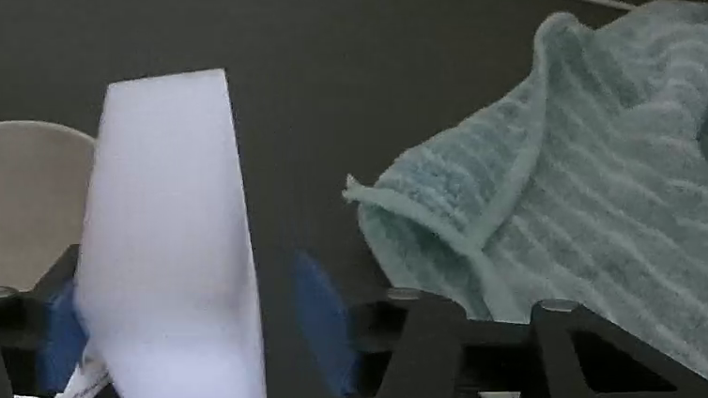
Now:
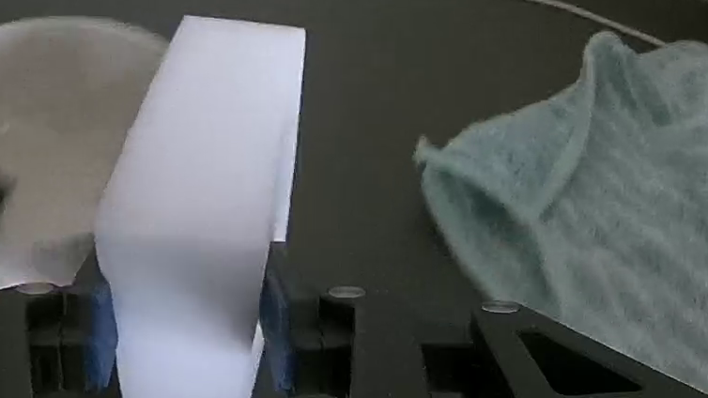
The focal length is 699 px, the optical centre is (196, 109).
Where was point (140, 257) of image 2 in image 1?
moved
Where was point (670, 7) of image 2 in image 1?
out of view
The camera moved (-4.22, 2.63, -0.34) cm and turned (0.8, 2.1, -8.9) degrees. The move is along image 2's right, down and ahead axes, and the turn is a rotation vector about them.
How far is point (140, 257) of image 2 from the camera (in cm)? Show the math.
Match in image 1: it moved, so can't triangulate
Depth ~ 10.9 cm
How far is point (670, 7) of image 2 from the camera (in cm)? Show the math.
Match in image 1: out of view, so can't triangulate
Depth ~ 42.2 cm
